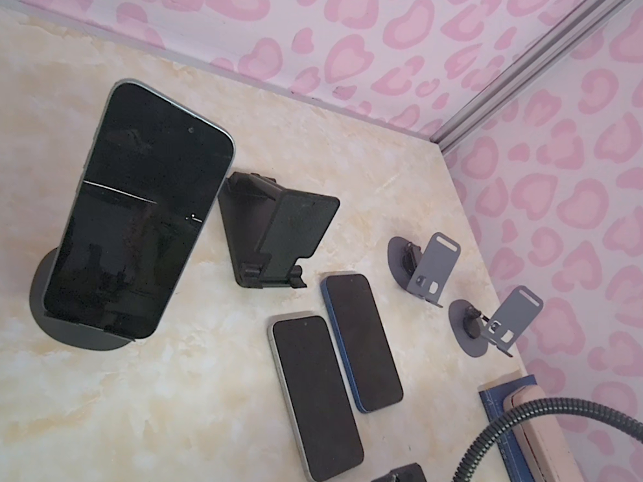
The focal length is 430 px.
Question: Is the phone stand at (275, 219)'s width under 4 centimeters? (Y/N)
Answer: N

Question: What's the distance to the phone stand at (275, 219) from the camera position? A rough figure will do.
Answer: 38 centimeters

